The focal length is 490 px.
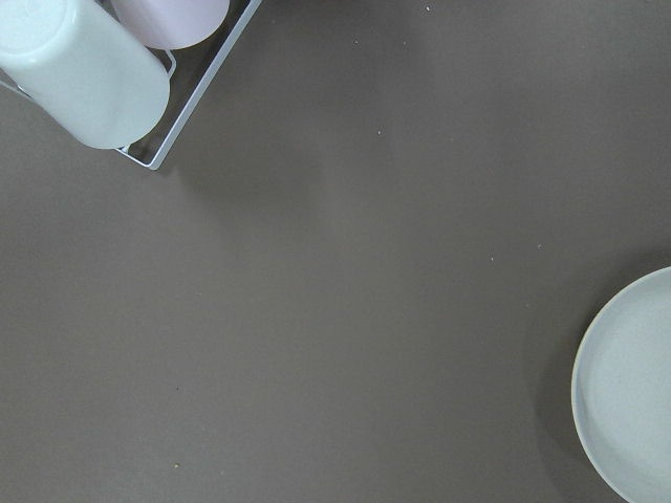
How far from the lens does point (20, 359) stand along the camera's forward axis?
1.324ft

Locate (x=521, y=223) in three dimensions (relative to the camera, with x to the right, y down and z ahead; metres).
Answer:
(0.151, -0.025, 0.398)

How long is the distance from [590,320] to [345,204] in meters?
0.22

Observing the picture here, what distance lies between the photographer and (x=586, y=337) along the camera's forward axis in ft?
1.25

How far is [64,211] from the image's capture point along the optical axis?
406 mm

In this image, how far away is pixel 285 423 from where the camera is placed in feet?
1.30

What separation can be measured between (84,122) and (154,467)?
27.6cm

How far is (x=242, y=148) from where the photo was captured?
40.5 centimetres

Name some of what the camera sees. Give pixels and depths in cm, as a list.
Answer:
- cream plate (629, 389): 39.2 cm

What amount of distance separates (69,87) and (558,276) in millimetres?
368

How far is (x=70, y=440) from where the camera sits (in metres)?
0.40

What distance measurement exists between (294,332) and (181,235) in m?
0.12

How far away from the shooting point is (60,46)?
24.9 centimetres

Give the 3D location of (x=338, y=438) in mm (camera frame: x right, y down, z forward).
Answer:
(2, 150, 396)

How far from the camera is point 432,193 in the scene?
1.313 feet
